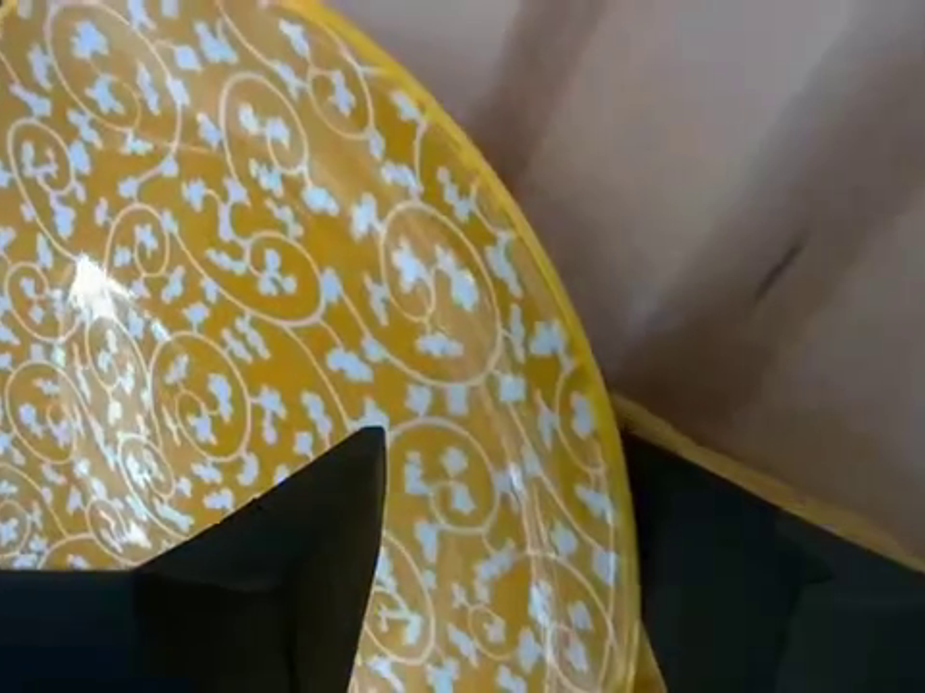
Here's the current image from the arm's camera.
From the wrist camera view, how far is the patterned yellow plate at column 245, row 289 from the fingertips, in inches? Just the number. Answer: 2.5
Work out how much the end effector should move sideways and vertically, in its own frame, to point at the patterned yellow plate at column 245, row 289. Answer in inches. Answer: left: 2.0 and up: 0.9
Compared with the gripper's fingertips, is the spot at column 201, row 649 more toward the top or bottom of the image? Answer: bottom
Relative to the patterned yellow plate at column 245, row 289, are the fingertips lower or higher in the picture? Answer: lower
